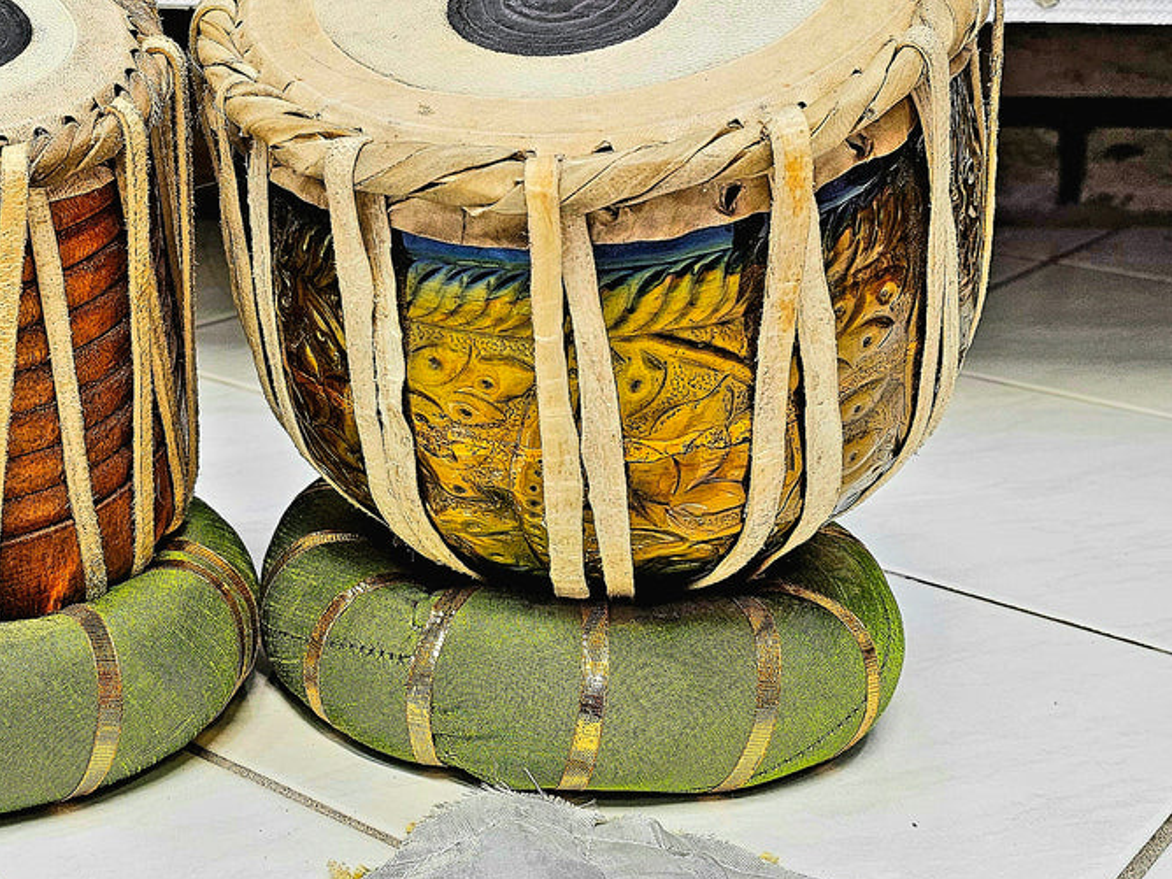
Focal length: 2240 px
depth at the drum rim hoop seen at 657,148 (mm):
620
